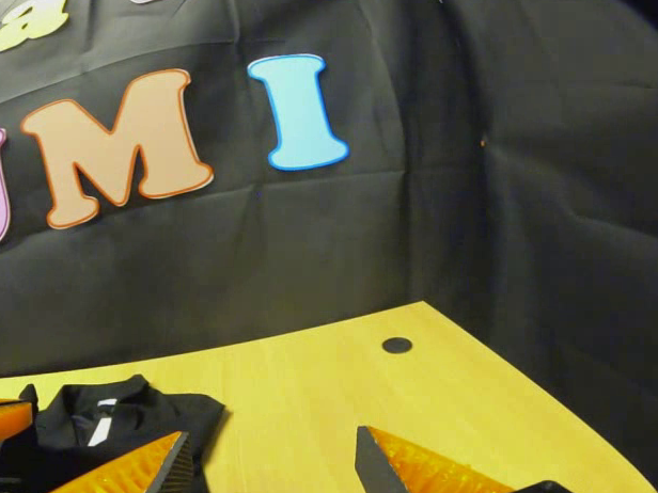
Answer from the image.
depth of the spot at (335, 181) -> ~0.714 m
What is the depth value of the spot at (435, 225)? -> ~0.799 m
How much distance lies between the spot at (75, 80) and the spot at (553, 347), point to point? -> ~1.295 m
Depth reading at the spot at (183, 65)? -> ~0.589 m
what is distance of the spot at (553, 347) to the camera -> ~0.741 m
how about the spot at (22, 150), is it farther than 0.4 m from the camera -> Yes
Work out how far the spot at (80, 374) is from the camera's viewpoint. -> ~0.579 m
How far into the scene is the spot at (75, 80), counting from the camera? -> ~0.521 m
